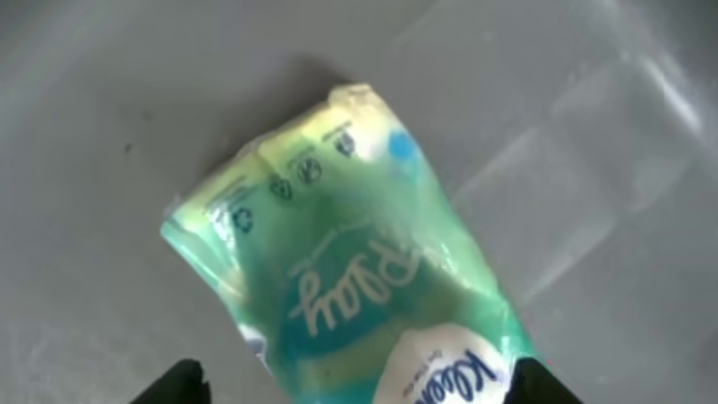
Query: How far are the fingers' ends from the teal packet located at <390, 354>?
Result: 1.3 cm
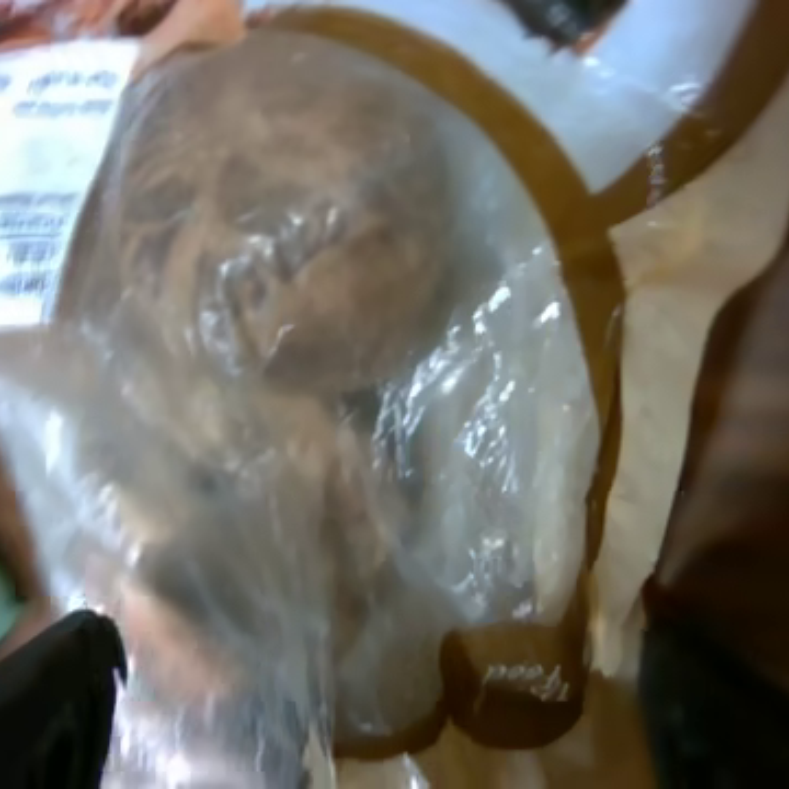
Query: How far are the fingers' ends from the white label located at <9, 112>?
(a) 8.9 cm (b) 4.6 cm
Result: a
